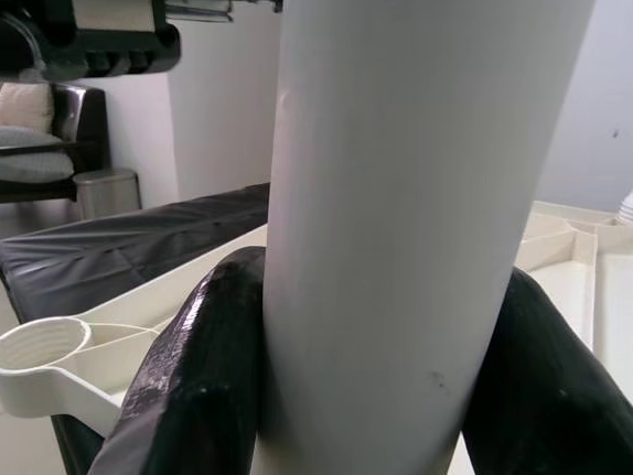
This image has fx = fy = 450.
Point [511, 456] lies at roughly 6.1 cm from the camera.
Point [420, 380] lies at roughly 6.2 cm from the camera.
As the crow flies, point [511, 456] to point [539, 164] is 4.0 cm.
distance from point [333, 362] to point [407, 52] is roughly 4.2 cm
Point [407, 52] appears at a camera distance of 5.2 cm.
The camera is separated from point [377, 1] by 5.0 cm.
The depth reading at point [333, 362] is 6.2 cm.
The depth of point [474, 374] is 6.8 cm.
